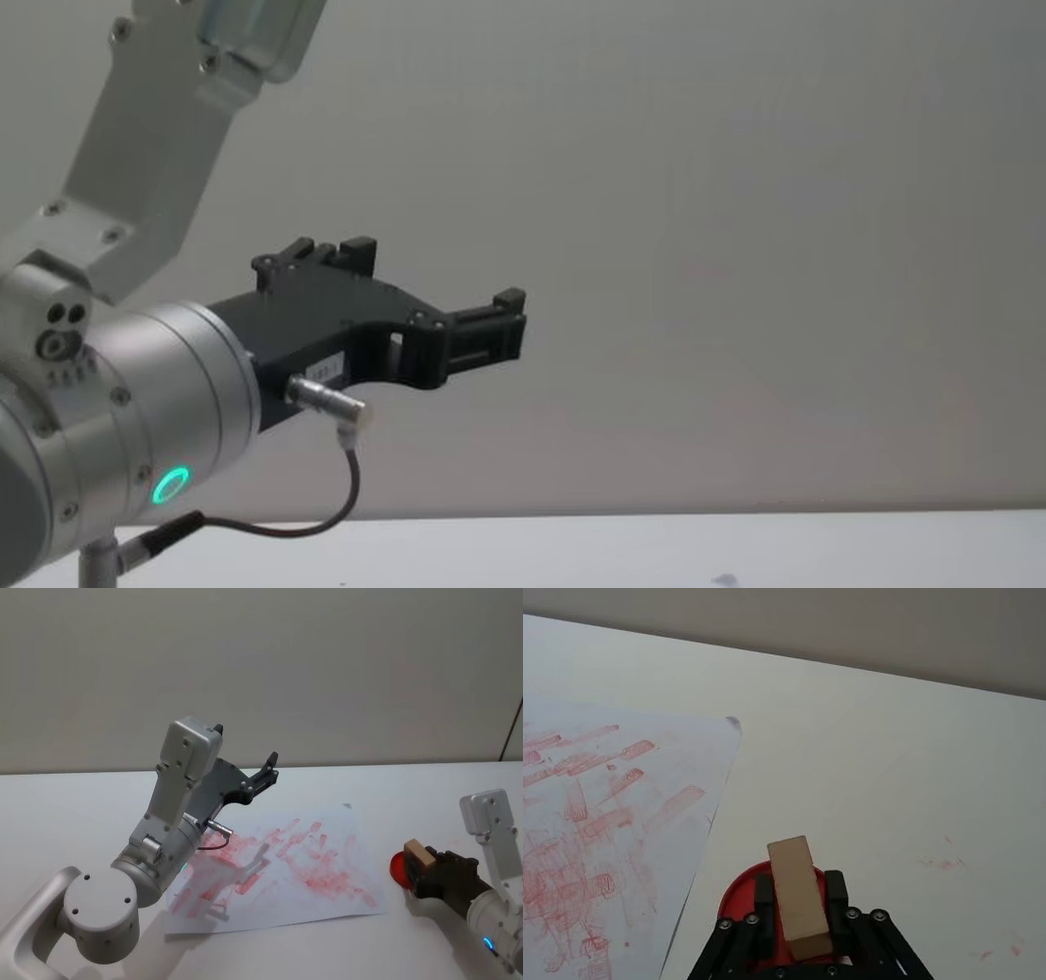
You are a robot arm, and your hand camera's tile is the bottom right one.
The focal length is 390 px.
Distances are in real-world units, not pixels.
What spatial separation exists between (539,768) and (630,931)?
0.136m

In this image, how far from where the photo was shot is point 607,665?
330 mm

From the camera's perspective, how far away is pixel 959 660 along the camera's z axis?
31.2 centimetres

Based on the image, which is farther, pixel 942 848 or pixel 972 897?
pixel 942 848

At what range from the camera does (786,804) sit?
0.245m

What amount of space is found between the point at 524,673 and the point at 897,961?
35.1 centimetres

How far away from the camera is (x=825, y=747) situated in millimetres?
277

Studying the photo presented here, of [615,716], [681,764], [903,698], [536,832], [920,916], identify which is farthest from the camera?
[903,698]

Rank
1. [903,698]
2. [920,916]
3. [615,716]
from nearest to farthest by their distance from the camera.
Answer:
[920,916] → [615,716] → [903,698]

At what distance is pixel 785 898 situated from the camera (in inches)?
6.12

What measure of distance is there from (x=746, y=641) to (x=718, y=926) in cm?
28.0

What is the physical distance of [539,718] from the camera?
11.18 inches

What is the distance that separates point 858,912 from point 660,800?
5.73 inches

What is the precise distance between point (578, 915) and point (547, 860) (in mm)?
40

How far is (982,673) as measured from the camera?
0.315 meters

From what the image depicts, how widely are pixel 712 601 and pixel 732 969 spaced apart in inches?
12.10

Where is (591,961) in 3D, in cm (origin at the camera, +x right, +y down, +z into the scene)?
(-8.9, 8.2, 17.6)

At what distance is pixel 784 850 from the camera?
0.556ft

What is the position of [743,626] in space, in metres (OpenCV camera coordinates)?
(-0.036, -0.141, 0.343)

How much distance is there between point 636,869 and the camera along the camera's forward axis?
208 millimetres

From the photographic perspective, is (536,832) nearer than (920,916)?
No

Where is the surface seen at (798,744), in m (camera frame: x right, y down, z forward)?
(0.010, -0.028, 0.278)
